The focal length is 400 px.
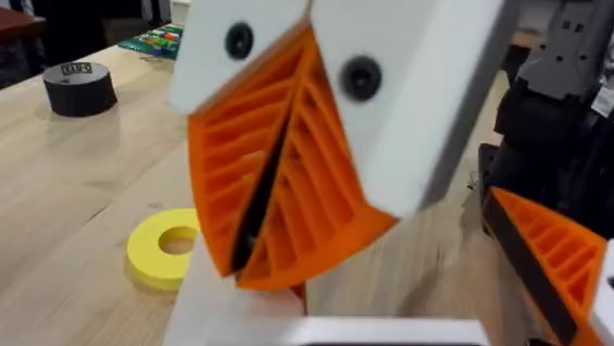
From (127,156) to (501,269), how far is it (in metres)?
0.439

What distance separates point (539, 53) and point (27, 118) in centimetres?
62.0

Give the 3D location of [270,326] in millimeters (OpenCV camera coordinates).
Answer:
(-10, 41, 104)

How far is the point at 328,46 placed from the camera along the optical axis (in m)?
0.105

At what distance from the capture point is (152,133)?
534mm

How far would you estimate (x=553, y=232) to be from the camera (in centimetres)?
19.4

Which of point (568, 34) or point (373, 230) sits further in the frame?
point (568, 34)

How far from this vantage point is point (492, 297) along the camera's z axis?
1.189 ft

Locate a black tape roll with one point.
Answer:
[79,88]

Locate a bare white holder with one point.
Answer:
(228,319)

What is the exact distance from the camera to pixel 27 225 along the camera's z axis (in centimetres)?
37.4

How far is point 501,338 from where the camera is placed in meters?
0.328

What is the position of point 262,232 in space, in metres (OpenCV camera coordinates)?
(-0.015, 0.020, 0.130)

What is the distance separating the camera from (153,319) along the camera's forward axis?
12.13 inches

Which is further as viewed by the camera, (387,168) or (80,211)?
(80,211)

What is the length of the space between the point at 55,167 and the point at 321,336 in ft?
1.516

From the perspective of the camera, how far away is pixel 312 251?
12.2 cm

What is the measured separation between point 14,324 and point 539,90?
0.491m

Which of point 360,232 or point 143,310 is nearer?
point 360,232
